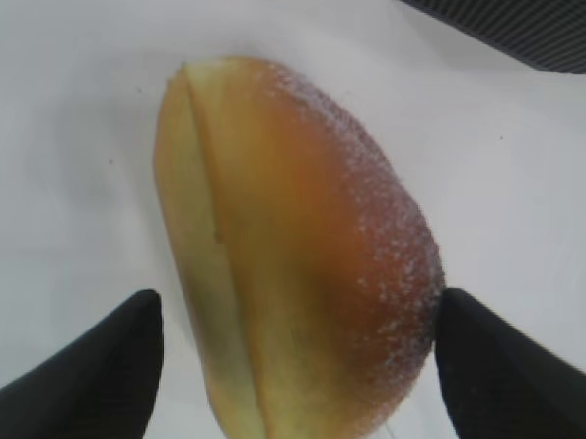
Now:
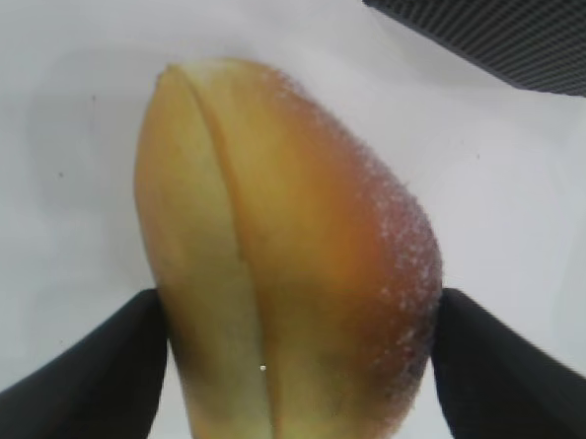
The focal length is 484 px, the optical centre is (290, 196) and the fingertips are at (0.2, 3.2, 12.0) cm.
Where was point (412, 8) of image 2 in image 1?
out of view
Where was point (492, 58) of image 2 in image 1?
[511, 41]
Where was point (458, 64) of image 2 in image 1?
[479, 48]
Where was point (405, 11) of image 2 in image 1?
out of view
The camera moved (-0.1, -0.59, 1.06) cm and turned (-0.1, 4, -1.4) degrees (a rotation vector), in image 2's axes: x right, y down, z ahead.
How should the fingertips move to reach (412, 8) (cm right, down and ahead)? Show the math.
Same point in image 1: out of view, so can't triangulate
Estimated depth ≈ 13.3 cm
Right of the camera = (x - centre x) · depth / focal length = (412 - 290) · 13.3 / 484 = 3.4 cm
Down from the camera = (y - centre y) · depth / focal length = (8 - 196) · 13.3 / 484 = -5.2 cm
Offset = (right, down, depth) - fingertips = (3.4, -5.2, 13.3) - (0.2, 3.2, 12.0) = (3.2, -8.4, 1.3) cm
Would closing now pinch that exact spot? no
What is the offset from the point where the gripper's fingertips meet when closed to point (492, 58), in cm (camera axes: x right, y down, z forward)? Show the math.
Same point in image 1: (511, 41)
Lens distortion: small
With the camera's turn undone = (511, 41) rotated by (0.1, -4, 1.4) degrees = (475, 49)
Shift in x = 475 - 492 = -17 px
Pixels from centre = 475 - 290 = 185 px
Depth = (focal length · move right - pixels from centre · move ahead) / shift = (484 · (-0.1) - 185 · 1.06) / (-17) = (-48.4 - 196.1) / (-17) = -244.5 / (-17) = 14.4 cm
Right of the camera = (x - centre x) · depth / focal length = (492 - 290) · 14.4 / 484 = 6.0 cm
Down from the camera = (y - centre y) · depth / focal length = (58 - 196) · 14.4 / 484 = -4.1 cm
Offset = (right, down, depth) - fingertips = (6.0, -4.1, 14.4) - (0.2, 3.2, 12.0) = (5.8, -7.3, 2.4) cm
Would closing now pinch that exact spot? no
